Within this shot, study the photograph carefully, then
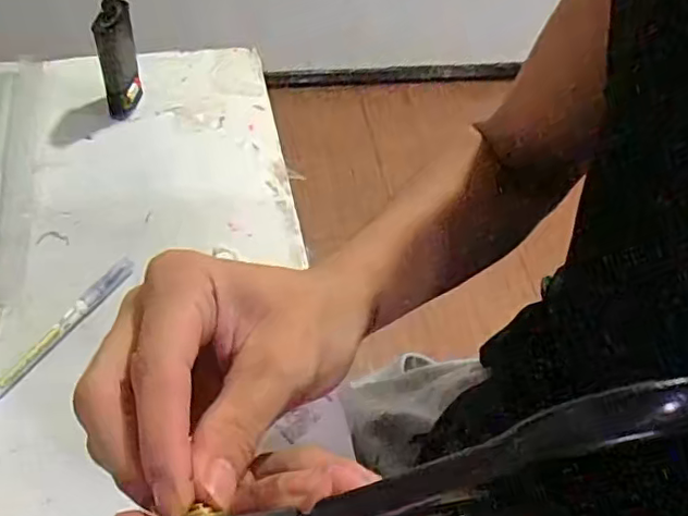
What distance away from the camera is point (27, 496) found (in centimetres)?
35.0

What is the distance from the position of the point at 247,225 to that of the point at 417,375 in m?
0.19

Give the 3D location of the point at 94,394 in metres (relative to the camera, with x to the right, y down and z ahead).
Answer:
(-0.077, 0.042, 0.183)

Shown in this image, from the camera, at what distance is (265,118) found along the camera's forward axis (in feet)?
1.88

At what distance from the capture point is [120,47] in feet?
1.68

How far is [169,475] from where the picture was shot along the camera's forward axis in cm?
15.8

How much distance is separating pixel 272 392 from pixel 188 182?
352 mm

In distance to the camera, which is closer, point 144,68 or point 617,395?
point 617,395

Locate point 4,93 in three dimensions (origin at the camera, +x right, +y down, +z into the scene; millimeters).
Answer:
(-300, -144, 543)

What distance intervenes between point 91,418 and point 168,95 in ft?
1.45

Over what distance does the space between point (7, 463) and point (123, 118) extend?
1.031 ft

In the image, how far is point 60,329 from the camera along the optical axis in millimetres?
410

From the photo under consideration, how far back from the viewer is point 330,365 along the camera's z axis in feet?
0.72

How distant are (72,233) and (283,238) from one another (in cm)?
16.2

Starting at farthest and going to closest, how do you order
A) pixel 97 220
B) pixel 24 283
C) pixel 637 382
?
1. pixel 97 220
2. pixel 24 283
3. pixel 637 382

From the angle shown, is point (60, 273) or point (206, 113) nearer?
point (60, 273)

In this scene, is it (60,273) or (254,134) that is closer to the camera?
(60,273)

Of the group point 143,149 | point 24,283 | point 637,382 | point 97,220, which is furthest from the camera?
point 143,149

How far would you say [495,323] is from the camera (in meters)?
0.65

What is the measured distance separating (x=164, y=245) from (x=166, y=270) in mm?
285

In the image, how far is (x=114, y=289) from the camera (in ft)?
1.44

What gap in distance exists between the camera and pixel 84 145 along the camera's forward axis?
1.740 feet

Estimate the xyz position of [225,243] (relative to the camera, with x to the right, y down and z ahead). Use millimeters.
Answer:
(-93, -10, 486)
